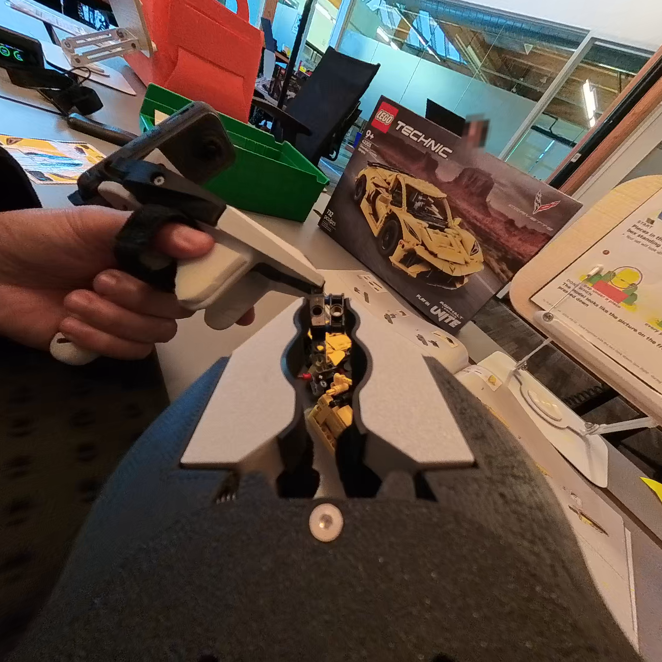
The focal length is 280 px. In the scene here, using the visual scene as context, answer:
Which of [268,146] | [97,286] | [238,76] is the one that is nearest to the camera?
[97,286]

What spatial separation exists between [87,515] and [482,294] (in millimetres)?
530

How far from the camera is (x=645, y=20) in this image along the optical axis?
94.58 inches

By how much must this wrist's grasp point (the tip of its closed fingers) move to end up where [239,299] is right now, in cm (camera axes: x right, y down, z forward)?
(-5.9, -0.5, 2.9)

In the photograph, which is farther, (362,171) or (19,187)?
(362,171)

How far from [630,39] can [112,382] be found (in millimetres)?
4496

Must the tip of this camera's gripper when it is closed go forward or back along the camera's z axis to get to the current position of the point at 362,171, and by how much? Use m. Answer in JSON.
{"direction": "forward", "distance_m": 0.398}

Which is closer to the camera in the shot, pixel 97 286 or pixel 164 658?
pixel 164 658

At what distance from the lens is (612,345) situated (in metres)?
0.348

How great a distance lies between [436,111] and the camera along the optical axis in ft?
5.446

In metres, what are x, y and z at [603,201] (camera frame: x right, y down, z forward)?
(0.375, -0.178, 0.382)

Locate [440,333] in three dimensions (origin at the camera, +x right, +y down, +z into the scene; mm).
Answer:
(179, 4, 455)

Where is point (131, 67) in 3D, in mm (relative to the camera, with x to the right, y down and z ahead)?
(-630, -835, 879)

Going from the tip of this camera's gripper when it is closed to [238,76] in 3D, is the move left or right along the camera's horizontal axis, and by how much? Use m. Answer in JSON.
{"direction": "left", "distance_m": 0.276}

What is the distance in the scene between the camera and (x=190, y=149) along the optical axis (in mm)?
208

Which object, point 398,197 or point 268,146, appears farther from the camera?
point 268,146

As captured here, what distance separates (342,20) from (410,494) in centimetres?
675.2

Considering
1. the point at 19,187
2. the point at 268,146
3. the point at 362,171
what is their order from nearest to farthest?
the point at 19,187
the point at 362,171
the point at 268,146

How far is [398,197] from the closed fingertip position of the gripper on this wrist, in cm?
45.5

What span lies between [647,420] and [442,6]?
5666 millimetres

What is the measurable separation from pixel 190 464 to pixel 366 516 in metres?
0.040

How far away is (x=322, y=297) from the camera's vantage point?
0.140 meters

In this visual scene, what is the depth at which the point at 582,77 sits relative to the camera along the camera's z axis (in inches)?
117.44

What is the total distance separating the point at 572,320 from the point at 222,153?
45.7 cm

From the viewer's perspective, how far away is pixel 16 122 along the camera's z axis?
1.295 feet

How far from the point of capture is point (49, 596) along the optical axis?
11.3 cm

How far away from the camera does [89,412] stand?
16.4cm
